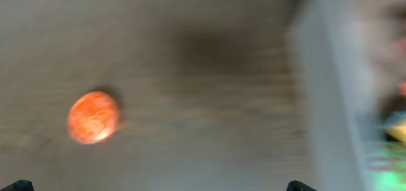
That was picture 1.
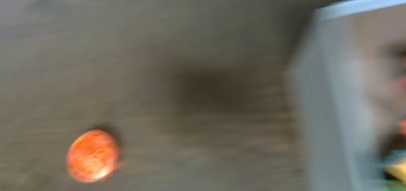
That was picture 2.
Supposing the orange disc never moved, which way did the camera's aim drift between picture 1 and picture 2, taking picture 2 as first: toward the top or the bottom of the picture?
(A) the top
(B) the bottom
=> B
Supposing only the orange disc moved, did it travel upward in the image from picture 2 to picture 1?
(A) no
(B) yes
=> B
